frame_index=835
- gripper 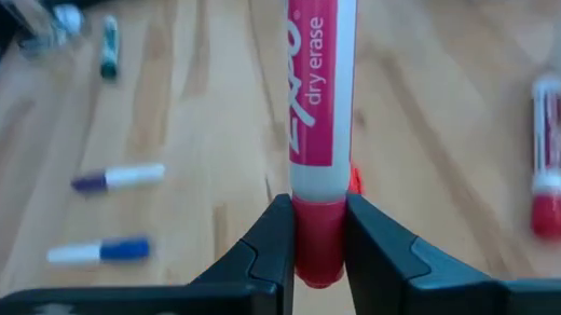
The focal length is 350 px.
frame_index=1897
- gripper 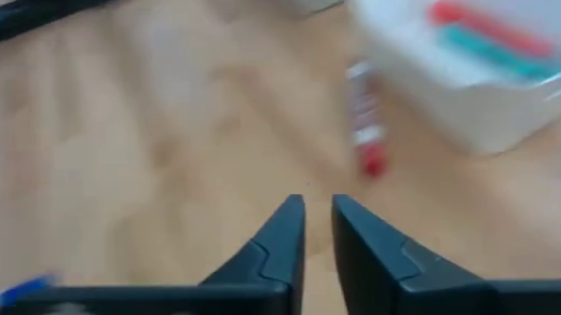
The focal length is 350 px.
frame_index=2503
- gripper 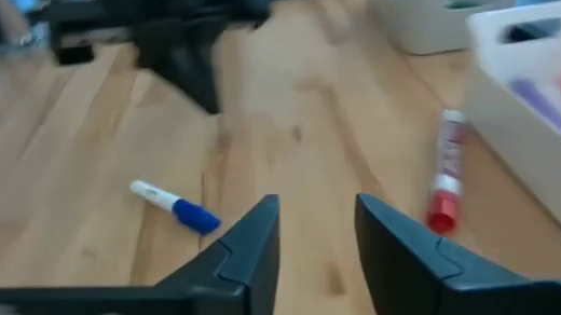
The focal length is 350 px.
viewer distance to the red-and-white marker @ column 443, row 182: 0.238 metres.
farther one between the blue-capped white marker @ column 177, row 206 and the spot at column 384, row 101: The spot at column 384, row 101.
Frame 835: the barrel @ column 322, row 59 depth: 0.081 metres.
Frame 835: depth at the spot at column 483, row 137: 0.246 metres.
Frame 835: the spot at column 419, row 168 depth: 0.245 metres.
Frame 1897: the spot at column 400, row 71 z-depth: 0.295 metres.
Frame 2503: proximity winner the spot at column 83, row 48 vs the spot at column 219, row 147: The spot at column 83, row 48.
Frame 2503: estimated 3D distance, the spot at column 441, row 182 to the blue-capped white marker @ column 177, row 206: 0.186 metres.
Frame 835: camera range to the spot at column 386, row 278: 0.069 metres.
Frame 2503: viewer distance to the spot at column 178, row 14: 0.279 metres.
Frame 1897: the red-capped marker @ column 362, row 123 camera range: 0.291 metres.
